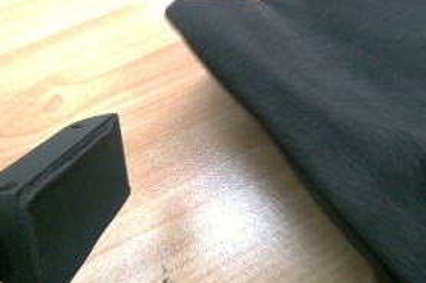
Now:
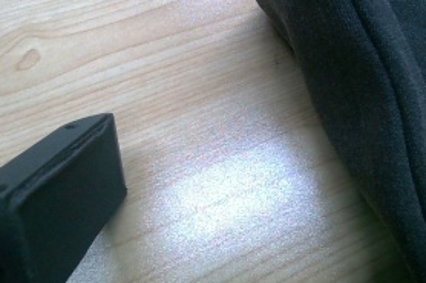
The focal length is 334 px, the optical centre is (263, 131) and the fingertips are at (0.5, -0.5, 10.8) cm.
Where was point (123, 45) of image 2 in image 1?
[125, 86]
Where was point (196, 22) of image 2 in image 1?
[182, 63]
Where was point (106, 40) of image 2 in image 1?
[112, 83]
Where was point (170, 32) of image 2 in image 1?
[162, 73]
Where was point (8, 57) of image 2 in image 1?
[39, 101]
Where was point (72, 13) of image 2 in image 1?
[85, 62]
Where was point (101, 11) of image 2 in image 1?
[107, 59]
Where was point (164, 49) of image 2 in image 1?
[157, 87]
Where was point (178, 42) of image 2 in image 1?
[168, 80]
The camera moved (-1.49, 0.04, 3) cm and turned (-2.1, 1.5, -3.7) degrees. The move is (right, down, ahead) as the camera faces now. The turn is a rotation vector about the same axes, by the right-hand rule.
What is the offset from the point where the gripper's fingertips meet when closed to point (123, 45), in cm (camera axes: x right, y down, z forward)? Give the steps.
Match in image 1: (125, 86)
Lens distortion: small
Without the rotation = (125, 86) rotated by (2.1, -1.5, 3.7) degrees = (117, 64)
Disparity in y = 64 - 45 = 19 px
Pixels from centre = 64 - 131 = -67 px
Depth = (focal length * move down - pixels from centre * move ahead) / disparity = (334 * 0.04 - (-67) * 3) / 19 = (13.36 - (-201)) / 19 = 214.36 / 19 = 11.3 cm
Right of the camera = (x - centre x) * depth / focal length = (123 - 263) * 11.3 / 334 = -4.7 cm
Down from the camera = (y - centre y) * depth / focal length = (45 - 131) * 11.3 / 334 = -2.9 cm
Offset = (right, down, depth) - fingertips = (-4.7, -2.9, 11.3) - (0.5, -0.5, 10.8) = (-5.2, -2.4, 0.5) cm
Would closing now pinch that exact spot? no
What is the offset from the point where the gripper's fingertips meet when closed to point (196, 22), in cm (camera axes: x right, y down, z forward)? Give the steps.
Match in image 1: (182, 63)
Lens distortion: small
Without the rotation = (182, 63) rotated by (2.1, -1.5, 3.7) degrees = (177, 44)
Disparity in y = 44 - 22 = 22 px
Pixels from centre = 44 - 131 = -87 px
Depth = (focal length * move down - pixels from centre * move ahead) / disparity = (334 * 0.04 - (-87) * 3) / 22 = (13.36 - (-261)) / 22 = 274.36 / 22 = 12.5 cm
Right of the camera = (x - centre x) * depth / focal length = (196 - 263) * 12.5 / 334 = -2.5 cm
Down from the camera = (y - centre y) * depth / focal length = (22 - 131) * 12.5 / 334 = -4.1 cm
Offset = (right, down, depth) - fingertips = (-2.5, -4.1, 12.5) - (0.5, -0.5, 10.8) = (-3.0, -3.6, 1.7) cm
Would closing now pinch that exact spot? no
